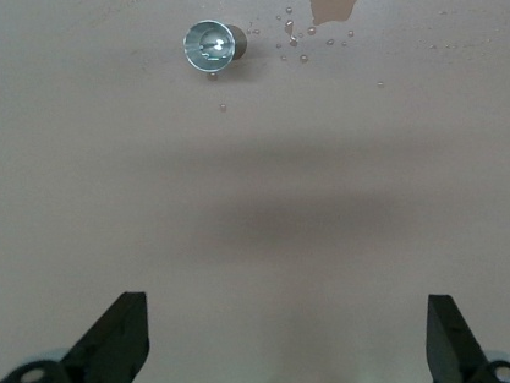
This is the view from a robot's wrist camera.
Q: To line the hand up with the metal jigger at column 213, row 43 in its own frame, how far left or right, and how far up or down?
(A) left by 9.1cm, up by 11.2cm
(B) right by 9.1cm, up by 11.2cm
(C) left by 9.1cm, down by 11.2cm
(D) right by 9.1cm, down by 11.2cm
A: A
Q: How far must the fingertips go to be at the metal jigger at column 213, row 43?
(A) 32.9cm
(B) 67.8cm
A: A
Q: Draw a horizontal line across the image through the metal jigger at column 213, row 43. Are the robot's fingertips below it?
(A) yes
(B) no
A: A
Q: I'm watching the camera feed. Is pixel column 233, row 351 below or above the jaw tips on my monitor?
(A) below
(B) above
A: A
